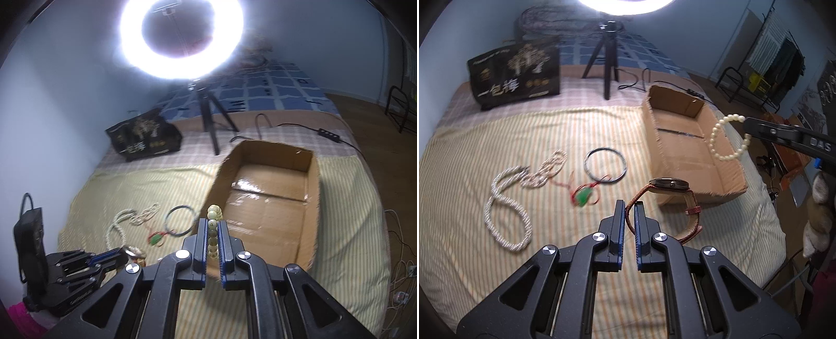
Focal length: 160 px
<question>Please give distance of the surface at (584, 188) from the surface at (658, 101). Use cm. Leave out the unit.</question>
<answer>27.5</answer>
<question>Of the open cardboard box at (682, 148) and the wristwatch at (669, 184), is the latter farther from the camera?</question>
<answer>no</answer>
<question>Need the farther of the surface at (668, 198) and the black printed bag at (515, 73) from the camera.</question>
<answer>black printed bag at (515, 73)</answer>
<question>Does the surface at (584, 188) or the surface at (633, 48) sit farther from the camera?</question>
<answer>surface at (633, 48)</answer>
<question>Guess how far the surface at (589, 52) is from the lens. Use cm. Leave out the unit.</question>
<answer>61.6</answer>
<question>For the log: distance between the surface at (668, 198) and the open cardboard box at (682, 148), in cm? Leave out the unit.</question>
<answer>15.0</answer>
<question>which is nearer, the surface at (658, 101) or the surface at (577, 65)</question>
<answer>surface at (658, 101)</answer>
